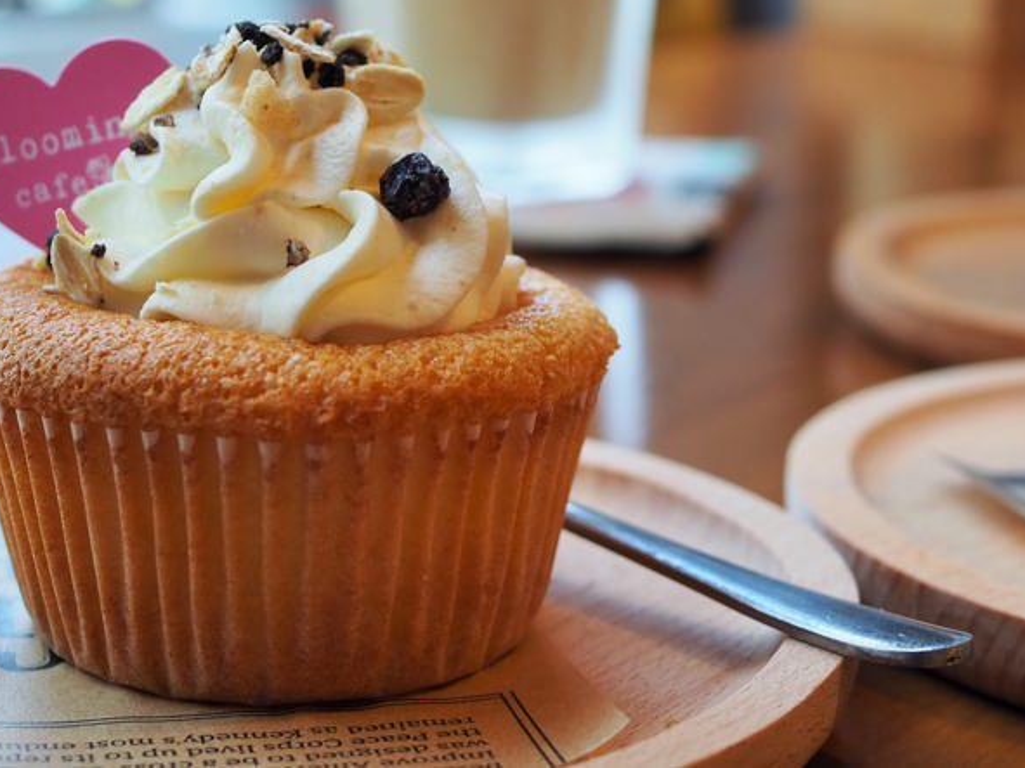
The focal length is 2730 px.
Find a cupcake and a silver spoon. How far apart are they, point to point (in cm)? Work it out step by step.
Cupcake: at (280, 390), depth ≈ 31.9 cm
Silver spoon: at (781, 598), depth ≈ 32.9 cm
Offset in the image plane ≈ 6.5 cm
Depth offset = 32.9 - 31.9 = 1.0 cm
Distance = √(offset in the image plane² + depth offset²) = √(6.5² + 1.0²) = 6.6 cm
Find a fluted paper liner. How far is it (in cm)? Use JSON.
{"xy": [280, 548], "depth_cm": 32.7}
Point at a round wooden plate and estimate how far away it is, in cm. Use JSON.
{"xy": [954, 271], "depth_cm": 54.2}
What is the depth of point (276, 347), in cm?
32.4
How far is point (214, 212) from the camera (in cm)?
34.2
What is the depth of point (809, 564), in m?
0.341
